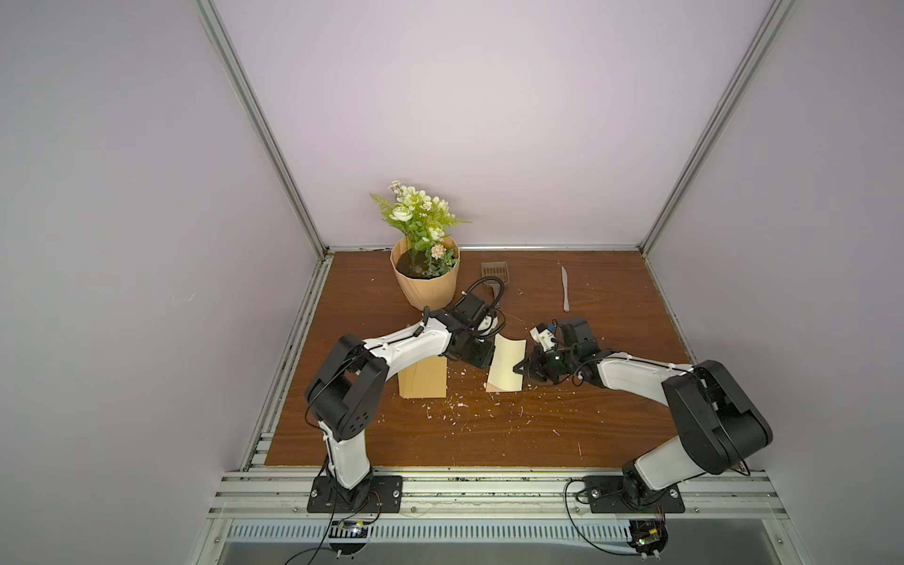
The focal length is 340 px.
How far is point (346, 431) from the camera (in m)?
0.48
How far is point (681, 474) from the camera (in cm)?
54.7
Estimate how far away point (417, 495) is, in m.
0.76
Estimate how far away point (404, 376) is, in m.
0.91
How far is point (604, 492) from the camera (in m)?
0.74
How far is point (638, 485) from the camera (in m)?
0.66
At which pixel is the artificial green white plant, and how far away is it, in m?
(425, 225), 0.878 m
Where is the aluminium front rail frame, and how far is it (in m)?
(429, 494), 0.766 m
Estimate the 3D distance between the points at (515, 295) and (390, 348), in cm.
64.0
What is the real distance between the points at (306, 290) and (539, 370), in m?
0.85
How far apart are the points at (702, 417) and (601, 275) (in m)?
0.76
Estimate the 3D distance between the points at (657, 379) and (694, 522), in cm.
45.6
